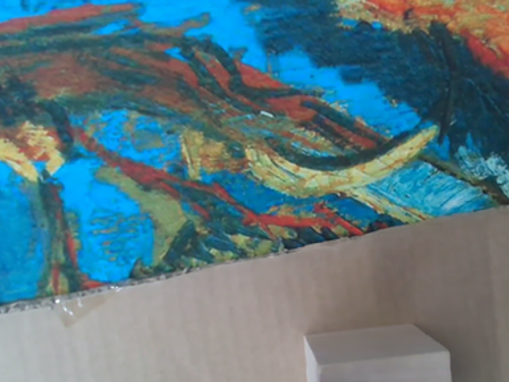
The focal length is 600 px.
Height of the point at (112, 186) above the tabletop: 0 millimetres
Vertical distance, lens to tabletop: 312 millimetres
